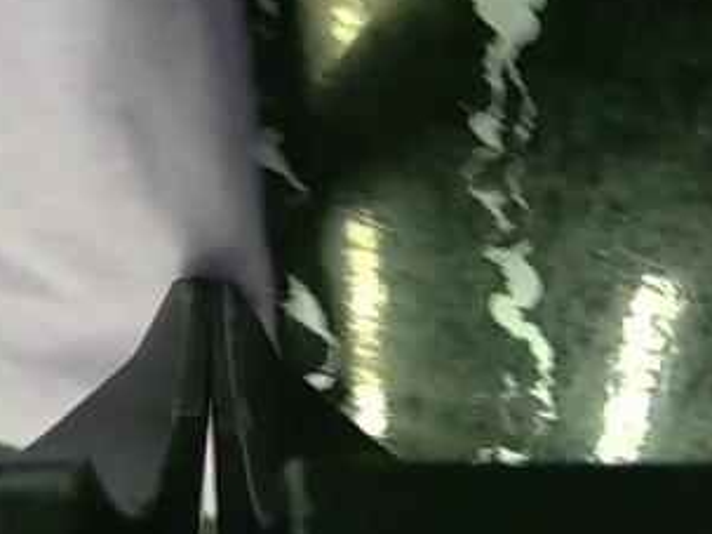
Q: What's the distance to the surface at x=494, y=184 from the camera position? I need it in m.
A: Roughly 0.132 metres
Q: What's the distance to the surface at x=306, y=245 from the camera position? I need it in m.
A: Roughly 0.155 metres
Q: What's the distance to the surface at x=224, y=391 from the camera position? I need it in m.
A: Roughly 0.098 metres
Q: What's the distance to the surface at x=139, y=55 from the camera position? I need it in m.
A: Roughly 0.131 metres
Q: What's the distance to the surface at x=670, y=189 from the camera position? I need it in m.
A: Roughly 0.123 metres
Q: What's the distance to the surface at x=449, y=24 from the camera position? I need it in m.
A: Roughly 0.117 metres
